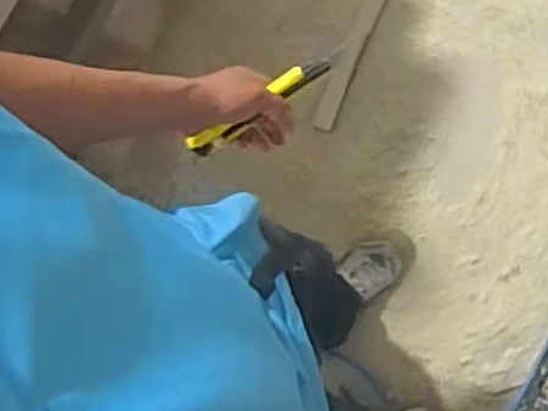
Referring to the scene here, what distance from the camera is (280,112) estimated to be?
2.524ft

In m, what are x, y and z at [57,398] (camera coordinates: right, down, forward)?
(-0.077, 0.070, 0.298)

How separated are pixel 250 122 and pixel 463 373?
0.86 meters

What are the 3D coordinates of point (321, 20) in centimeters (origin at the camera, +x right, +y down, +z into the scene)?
(11.3, -42.2, 166.0)

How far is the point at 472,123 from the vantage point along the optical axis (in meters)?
1.50

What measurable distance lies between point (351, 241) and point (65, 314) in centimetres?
123.9

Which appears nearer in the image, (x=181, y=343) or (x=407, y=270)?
(x=181, y=343)

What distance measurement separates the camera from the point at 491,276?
1.47m

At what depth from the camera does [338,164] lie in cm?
157.4

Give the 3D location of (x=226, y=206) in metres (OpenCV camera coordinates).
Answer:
(-0.038, -0.001, 0.687)

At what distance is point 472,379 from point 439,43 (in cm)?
70.1

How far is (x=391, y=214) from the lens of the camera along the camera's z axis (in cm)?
153.3

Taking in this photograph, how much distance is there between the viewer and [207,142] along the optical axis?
0.80m

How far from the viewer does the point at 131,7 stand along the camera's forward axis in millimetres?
1889

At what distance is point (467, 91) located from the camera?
1523 millimetres

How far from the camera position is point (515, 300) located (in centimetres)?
144.1

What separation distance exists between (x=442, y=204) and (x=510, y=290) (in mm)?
219

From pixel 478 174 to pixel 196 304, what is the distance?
118.3 cm

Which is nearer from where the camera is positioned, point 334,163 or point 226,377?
point 226,377

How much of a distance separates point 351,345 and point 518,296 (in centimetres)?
35.4
